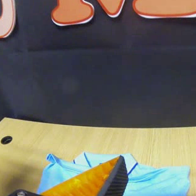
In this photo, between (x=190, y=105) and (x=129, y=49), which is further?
(x=190, y=105)

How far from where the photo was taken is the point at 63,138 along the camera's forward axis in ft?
2.109

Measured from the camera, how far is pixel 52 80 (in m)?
0.566

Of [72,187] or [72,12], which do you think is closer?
[72,187]

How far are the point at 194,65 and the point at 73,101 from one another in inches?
14.56

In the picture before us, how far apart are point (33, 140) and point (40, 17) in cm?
44.4

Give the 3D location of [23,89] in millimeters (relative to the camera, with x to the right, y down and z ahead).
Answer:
(-263, -25, 651)

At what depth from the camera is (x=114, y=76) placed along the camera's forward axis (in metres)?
0.481

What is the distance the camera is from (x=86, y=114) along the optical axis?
62.6 cm

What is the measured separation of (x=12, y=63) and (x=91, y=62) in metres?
0.287

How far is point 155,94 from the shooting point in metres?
0.483

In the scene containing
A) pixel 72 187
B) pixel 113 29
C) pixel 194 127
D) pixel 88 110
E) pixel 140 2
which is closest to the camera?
pixel 72 187

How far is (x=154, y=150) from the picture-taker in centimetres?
49.6

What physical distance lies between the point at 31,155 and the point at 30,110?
20.0 cm

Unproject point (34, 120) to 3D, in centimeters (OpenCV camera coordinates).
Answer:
(-25.7, 10.2, 76.0)

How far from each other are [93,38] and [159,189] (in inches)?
15.57

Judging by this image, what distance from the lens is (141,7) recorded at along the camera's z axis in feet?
1.113

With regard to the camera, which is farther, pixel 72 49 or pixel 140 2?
pixel 72 49

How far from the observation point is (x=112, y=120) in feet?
2.004

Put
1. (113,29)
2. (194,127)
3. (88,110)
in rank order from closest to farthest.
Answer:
(113,29) → (194,127) → (88,110)

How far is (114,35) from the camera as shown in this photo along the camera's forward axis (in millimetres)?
401

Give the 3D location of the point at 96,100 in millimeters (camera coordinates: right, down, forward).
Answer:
(-6, 8, 566)

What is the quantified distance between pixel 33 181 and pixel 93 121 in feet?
0.962
